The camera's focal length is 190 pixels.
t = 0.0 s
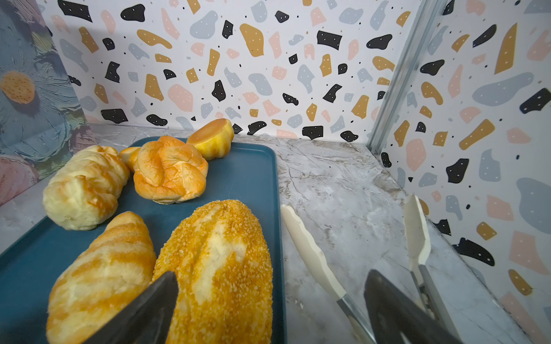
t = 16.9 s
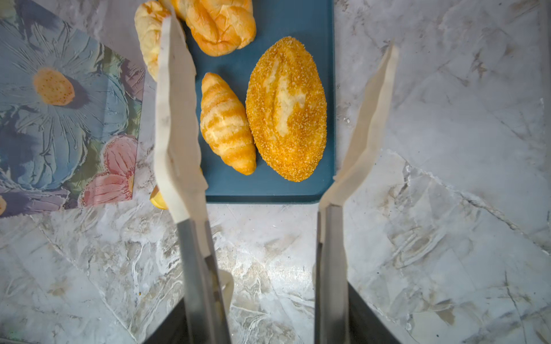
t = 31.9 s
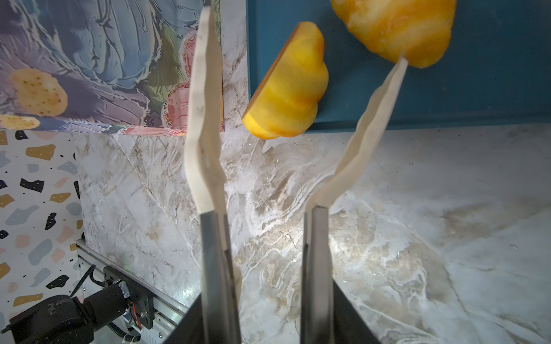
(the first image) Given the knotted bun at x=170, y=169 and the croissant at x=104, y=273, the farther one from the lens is the knotted bun.
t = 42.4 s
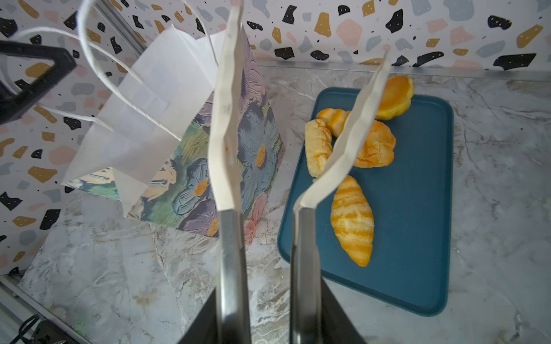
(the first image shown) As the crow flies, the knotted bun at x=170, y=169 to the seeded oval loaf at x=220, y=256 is 14cm.
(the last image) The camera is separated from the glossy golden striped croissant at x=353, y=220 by 31cm.
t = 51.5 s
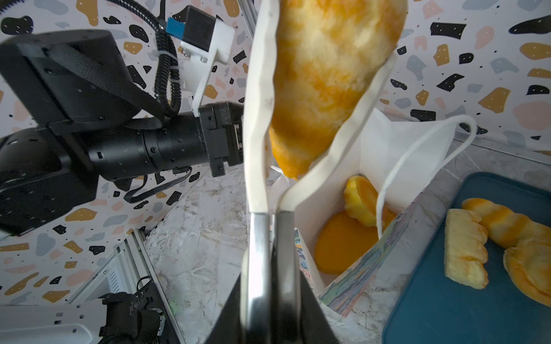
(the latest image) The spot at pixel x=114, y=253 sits 63cm from the camera.
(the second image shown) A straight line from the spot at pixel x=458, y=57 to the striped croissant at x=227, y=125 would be 30cm long.
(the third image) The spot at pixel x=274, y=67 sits 13cm from the camera.
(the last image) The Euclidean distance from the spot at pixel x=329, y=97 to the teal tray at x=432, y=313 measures 41cm.
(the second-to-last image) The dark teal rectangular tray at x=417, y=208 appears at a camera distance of 34cm.
